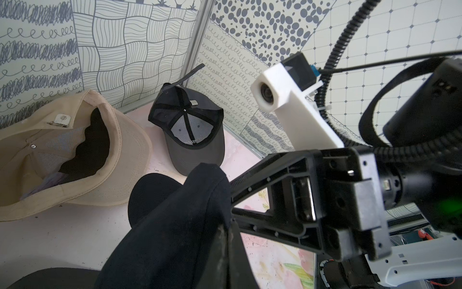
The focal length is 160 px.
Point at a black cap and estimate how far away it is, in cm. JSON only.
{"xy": [188, 116], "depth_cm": 56.8}
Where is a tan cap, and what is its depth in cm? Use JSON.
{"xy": [76, 153], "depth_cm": 35.5}
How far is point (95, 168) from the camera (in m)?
0.339
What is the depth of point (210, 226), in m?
0.089
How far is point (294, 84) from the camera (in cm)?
13.4
